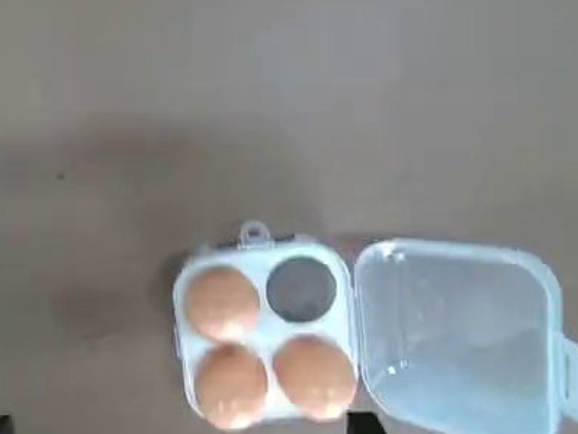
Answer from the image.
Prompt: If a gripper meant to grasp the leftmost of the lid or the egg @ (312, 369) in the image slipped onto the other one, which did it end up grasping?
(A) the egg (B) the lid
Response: (B) the lid

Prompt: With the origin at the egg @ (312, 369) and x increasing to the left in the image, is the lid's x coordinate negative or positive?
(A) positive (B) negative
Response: (B) negative

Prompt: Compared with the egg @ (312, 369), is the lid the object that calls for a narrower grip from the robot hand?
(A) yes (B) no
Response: (B) no

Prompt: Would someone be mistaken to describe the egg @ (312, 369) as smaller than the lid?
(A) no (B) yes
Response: (A) no

